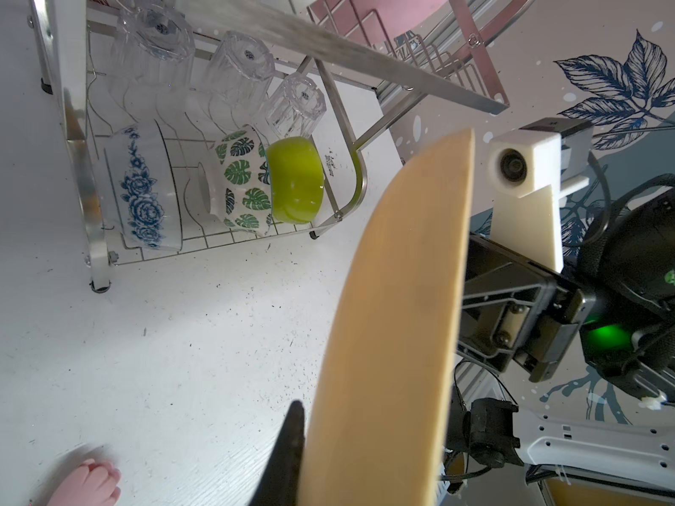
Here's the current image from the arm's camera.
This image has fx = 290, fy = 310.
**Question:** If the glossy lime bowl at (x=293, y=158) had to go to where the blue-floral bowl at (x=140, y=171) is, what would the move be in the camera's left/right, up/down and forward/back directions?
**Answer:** Left: 107 mm, down: 45 mm, back: 121 mm

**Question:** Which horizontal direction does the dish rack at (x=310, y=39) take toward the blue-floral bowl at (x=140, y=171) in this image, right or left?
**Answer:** Left

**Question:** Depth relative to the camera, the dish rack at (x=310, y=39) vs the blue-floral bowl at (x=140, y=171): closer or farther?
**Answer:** Closer

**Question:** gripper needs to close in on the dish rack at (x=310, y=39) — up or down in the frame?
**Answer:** Up

